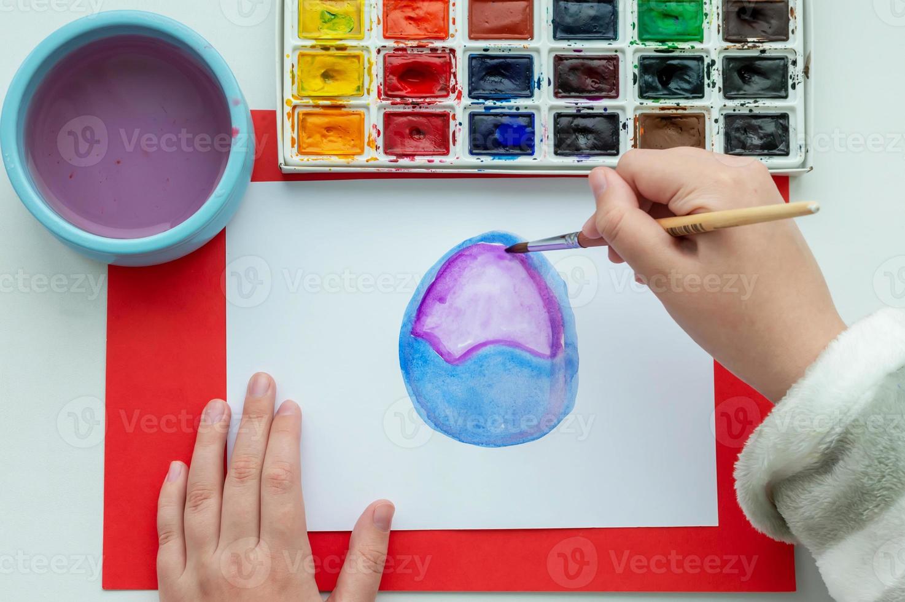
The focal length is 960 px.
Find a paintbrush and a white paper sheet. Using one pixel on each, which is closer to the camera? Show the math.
Paintbrush: at (683, 225), depth ≈ 34.9 cm
White paper sheet: at (366, 410), depth ≈ 42.9 cm
Comparison: 34.9 < 42.9
Closer to the camera: paintbrush
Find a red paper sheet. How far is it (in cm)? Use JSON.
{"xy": [196, 372], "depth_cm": 43.1}
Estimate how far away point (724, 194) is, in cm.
36.4
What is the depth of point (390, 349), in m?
0.43
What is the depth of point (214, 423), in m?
0.42
